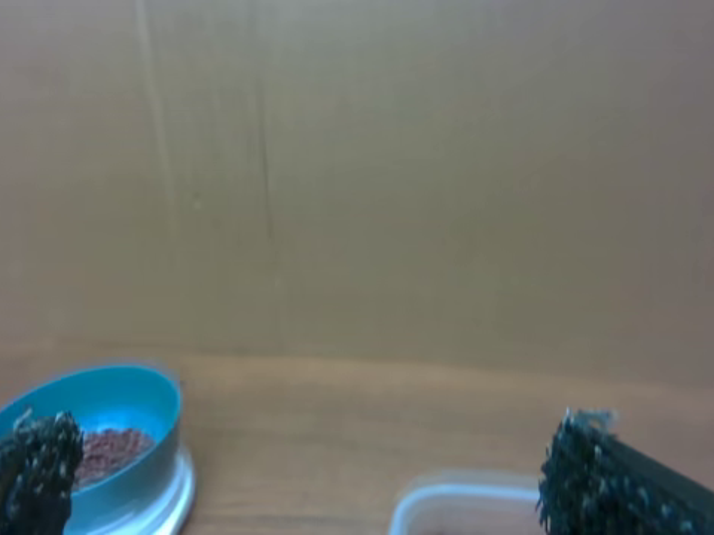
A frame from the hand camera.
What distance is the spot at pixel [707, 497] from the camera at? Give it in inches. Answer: 2.7 inches.
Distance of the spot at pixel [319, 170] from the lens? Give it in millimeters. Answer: 566 millimeters.
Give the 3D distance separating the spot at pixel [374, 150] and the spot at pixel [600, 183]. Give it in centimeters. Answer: 24.2 centimeters.
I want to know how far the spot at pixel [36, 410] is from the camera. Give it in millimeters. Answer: 423 millimeters.
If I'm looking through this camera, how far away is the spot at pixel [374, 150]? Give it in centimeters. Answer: 54.8 centimeters.
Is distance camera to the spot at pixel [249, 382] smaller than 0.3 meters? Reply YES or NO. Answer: NO.
